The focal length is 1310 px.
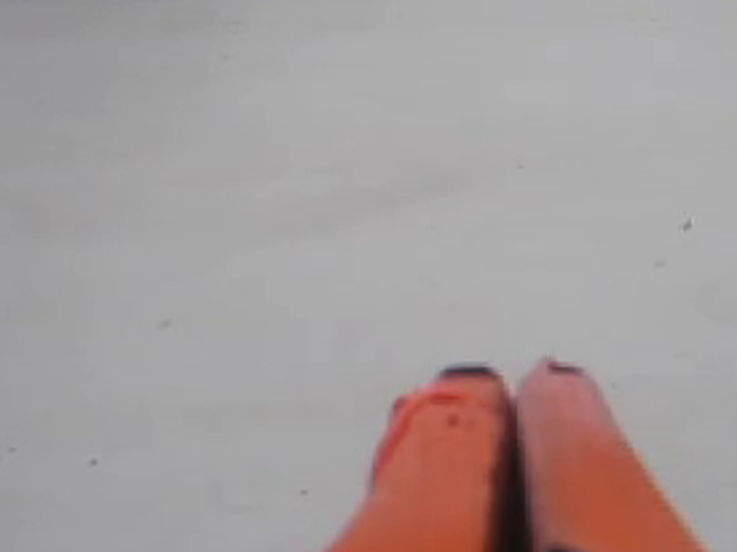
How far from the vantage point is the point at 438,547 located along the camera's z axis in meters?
0.09

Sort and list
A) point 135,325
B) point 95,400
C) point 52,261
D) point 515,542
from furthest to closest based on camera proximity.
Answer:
1. point 52,261
2. point 135,325
3. point 95,400
4. point 515,542

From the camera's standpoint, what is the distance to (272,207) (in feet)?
1.73

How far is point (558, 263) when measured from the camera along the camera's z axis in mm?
480

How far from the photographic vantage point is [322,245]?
1.651ft

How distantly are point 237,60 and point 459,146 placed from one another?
14.1 centimetres

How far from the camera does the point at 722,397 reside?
415 millimetres

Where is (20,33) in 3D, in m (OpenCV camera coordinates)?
(-0.175, -0.123, 0.679)

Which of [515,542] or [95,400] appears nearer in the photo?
[515,542]

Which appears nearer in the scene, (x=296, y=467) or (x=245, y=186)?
(x=296, y=467)

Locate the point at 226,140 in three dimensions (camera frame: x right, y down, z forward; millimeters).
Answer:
(-61, -58, 573)

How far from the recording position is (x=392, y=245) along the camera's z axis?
499mm

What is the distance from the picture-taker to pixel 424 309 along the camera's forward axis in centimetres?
46.6

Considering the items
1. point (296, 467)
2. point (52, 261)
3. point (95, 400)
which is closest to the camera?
point (296, 467)

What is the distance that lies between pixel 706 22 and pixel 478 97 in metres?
0.13

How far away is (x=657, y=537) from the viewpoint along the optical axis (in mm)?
88

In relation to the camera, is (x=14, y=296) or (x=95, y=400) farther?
(x=14, y=296)

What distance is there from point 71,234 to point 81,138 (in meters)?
0.07

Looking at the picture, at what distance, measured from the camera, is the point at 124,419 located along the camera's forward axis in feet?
1.43

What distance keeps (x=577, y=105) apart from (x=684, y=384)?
0.19m

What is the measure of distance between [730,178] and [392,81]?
16.9 centimetres

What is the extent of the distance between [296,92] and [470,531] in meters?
0.53

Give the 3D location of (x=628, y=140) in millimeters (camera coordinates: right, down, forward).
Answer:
(109, -56, 545)
